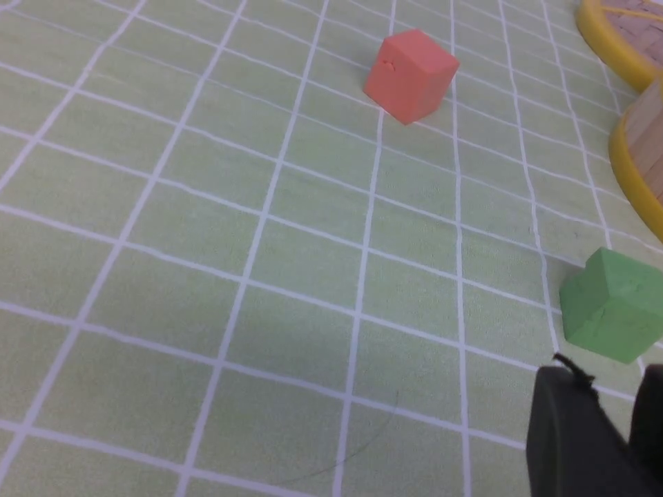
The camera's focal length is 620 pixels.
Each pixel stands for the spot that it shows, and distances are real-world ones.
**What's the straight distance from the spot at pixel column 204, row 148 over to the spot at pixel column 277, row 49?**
About 4.4 inches.

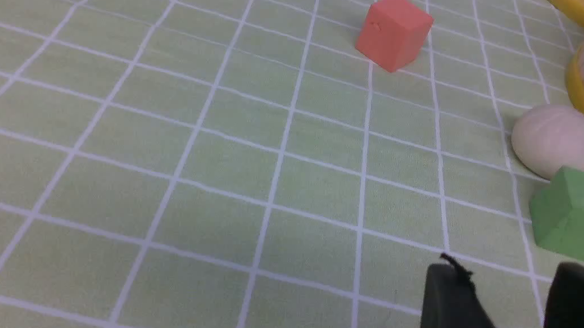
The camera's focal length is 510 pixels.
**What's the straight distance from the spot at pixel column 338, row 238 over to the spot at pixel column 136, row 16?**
About 7.9 inches.

